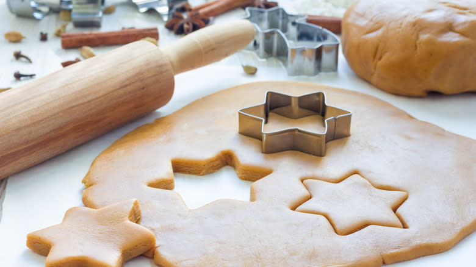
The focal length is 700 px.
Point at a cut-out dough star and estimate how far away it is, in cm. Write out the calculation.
Location: (353, 203)
Edge pixels: (299, 206), (399, 206)
Size in the image = 399 - 299 = 100 px
Real size ≈ 5.4 cm
Depth = focal length · real size / size in the image = 700 · 5.4 / 100 = 37.8 cm
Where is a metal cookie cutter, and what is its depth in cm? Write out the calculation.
Location: (294, 111)
Edge pixels: (239, 121), (349, 124)
Size in the image = √((349 - 239)² + (124 - 121)²) = 110 px
Real size ≈ 6.6 cm
Depth = focal length · real size / size in the image = 700 · 6.6 / 110 = 42.0 cm
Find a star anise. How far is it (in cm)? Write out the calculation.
Location: (187, 22)
Edge pixels: (165, 25), (209, 20)
Size in the image = √((209 - 165)² + (25 - 20)²) = 44 px
Real size ≈ 3.7 cm
Depth = focal length · real size / size in the image = 700 · 3.7 / 44 = 58.9 cm
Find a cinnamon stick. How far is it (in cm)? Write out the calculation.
Location: (106, 37)
Edge pixels: (61, 41), (157, 32)
Size in the image = √((157 - 61)² + (41 - 32)²) = 96 px
Real size ≈ 7.8 cm
Depth = focal length · real size / size in the image = 700 · 7.8 / 96 = 56.9 cm
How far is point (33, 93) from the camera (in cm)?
41.4
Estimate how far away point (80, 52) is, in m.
0.55
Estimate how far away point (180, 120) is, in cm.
44.7
